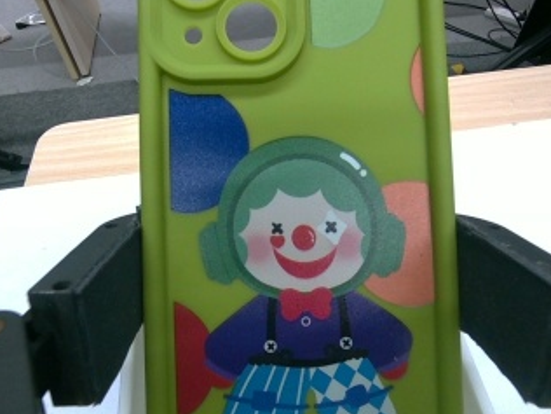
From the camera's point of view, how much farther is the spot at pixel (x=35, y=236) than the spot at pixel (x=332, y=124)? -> around 15.3 cm
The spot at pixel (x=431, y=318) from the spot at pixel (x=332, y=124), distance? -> around 5.2 cm
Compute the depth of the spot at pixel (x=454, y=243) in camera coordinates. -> around 9.1 cm
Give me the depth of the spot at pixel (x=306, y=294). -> around 8.9 cm
